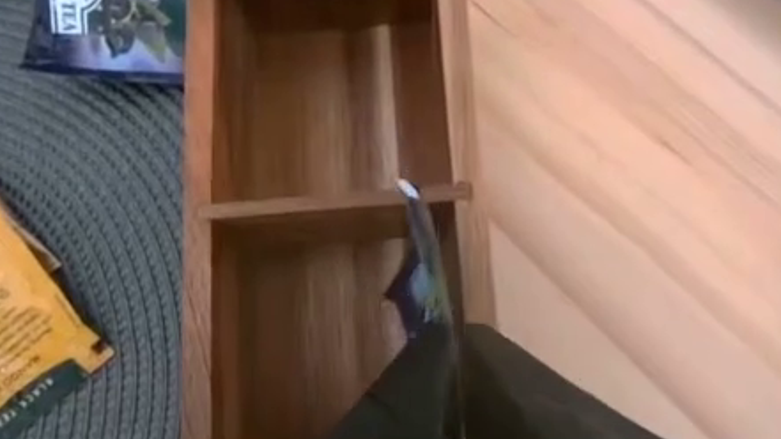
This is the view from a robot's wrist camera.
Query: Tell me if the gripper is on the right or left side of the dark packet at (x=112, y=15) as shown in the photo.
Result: right
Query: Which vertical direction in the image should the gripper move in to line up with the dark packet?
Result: up
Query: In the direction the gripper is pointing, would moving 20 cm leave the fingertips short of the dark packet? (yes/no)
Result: no
